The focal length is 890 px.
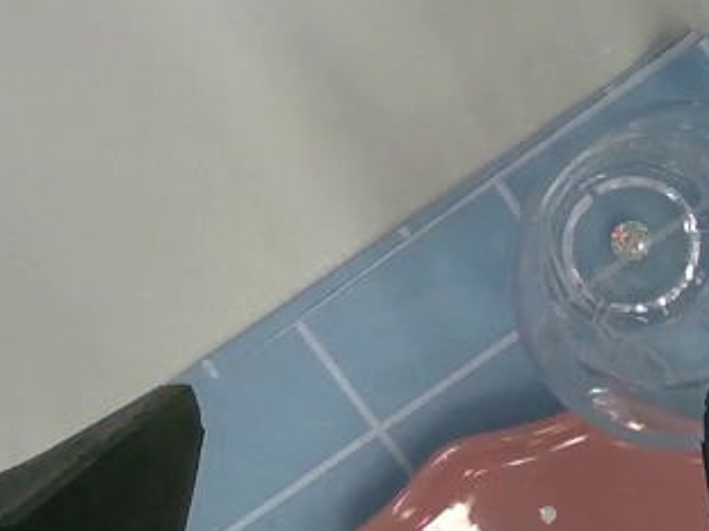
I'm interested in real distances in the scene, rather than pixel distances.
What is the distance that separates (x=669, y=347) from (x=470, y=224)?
0.257 ft

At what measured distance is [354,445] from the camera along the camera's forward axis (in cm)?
30.8

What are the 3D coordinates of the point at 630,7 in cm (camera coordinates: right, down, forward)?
(8.9, -8.3, 27.9)

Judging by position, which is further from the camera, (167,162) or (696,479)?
(167,162)

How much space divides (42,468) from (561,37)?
225mm

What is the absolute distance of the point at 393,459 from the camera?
30.6 cm

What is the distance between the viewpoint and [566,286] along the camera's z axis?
0.291 meters

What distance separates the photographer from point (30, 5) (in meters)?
0.309

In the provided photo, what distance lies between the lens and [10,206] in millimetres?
318

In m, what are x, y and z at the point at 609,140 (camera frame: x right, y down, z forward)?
(0.083, -0.041, 0.283)

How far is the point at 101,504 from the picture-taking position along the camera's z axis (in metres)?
0.111

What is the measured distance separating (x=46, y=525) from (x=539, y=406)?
0.222 metres

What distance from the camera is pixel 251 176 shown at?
0.998 feet

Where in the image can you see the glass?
[685,265]

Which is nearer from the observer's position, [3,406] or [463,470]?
[463,470]

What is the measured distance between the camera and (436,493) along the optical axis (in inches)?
11.42
